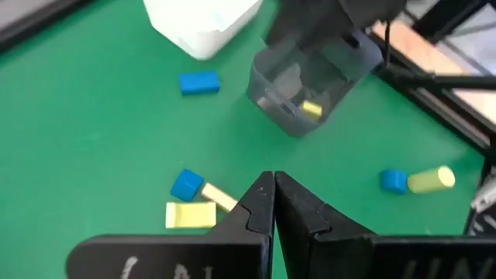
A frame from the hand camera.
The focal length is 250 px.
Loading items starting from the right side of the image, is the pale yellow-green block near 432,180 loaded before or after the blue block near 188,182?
before

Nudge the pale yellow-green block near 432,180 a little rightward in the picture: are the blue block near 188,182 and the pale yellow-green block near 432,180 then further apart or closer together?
further apart

